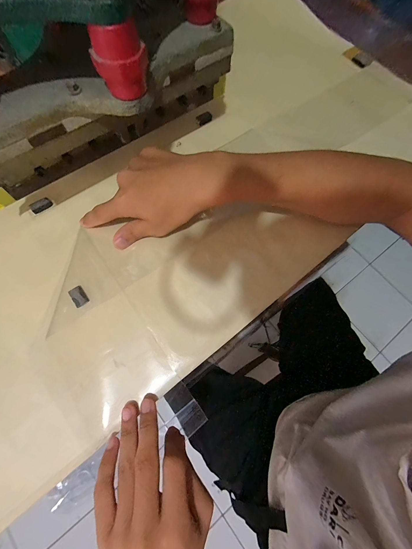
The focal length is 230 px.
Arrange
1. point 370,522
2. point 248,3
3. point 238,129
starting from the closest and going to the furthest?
point 370,522 < point 238,129 < point 248,3

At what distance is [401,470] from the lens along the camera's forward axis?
185 millimetres

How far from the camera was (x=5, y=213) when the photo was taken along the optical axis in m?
0.29

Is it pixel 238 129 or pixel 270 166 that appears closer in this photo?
pixel 270 166

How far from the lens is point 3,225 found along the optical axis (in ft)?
0.94

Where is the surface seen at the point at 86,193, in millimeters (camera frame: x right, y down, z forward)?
(-156, -105, 305)

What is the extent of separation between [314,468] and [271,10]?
0.77m

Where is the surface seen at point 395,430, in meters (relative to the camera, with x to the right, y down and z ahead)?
(0.186, 0.153, 0.228)

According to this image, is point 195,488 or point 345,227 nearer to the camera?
point 195,488

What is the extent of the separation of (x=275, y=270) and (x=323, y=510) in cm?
25.2

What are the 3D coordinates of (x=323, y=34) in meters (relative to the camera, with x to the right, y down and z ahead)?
(0.216, -0.441, 0.432)

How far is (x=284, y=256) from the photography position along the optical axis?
29.7 cm

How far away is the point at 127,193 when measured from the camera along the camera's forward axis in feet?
0.77

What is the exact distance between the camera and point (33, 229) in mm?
290

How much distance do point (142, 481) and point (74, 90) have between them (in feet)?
1.06

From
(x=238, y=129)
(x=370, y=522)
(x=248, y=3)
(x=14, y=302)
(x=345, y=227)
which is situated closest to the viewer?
(x=370, y=522)

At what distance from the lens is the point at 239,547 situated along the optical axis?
689 millimetres

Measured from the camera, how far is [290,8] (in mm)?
434

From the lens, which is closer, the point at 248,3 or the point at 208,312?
the point at 208,312

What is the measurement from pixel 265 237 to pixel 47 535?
1424mm

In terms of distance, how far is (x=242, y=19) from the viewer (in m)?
0.48

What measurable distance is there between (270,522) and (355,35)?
3.390 ft

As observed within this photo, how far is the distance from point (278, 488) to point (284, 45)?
82.5cm
